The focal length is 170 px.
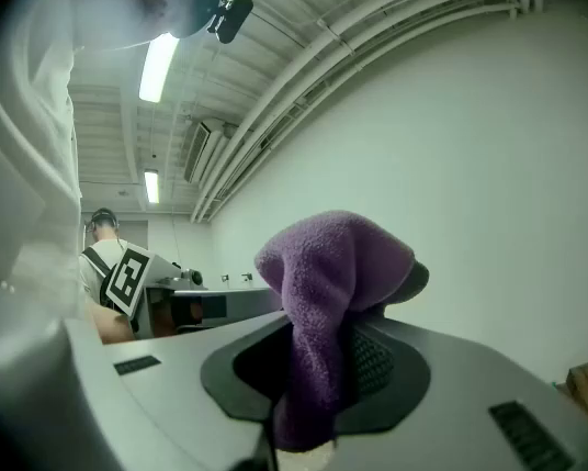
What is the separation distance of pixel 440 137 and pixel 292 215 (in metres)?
1.300

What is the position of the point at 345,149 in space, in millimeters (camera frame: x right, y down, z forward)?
(369, -641, 1110)

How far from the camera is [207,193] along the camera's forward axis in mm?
2689

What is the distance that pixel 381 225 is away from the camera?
94.1 cm

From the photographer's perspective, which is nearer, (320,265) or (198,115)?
(320,265)

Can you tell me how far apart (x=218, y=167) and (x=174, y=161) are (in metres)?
0.851

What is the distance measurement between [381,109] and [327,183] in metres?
0.677

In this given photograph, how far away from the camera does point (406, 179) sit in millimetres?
803

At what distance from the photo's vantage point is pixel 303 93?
1.130 meters

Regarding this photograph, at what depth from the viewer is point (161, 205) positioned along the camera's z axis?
3.101 meters

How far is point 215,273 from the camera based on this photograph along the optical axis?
358.5 centimetres

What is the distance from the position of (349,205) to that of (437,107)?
2.814 feet

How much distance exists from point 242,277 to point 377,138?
2.253 m

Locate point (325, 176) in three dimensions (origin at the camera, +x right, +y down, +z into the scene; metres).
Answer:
(0.245, -0.476, 1.264)

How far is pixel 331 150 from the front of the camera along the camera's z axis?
1200mm

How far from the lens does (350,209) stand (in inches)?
43.62

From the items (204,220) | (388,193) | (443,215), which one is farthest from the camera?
(204,220)

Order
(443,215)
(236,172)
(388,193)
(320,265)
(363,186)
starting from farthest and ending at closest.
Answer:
(236,172)
(363,186)
(388,193)
(443,215)
(320,265)

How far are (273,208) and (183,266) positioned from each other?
9.189 feet

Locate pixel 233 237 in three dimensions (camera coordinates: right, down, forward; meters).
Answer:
(-1.004, 0.039, 2.695)

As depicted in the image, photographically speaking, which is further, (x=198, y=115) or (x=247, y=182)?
(x=247, y=182)

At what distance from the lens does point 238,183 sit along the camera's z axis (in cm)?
233.2

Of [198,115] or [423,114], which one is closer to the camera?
[423,114]
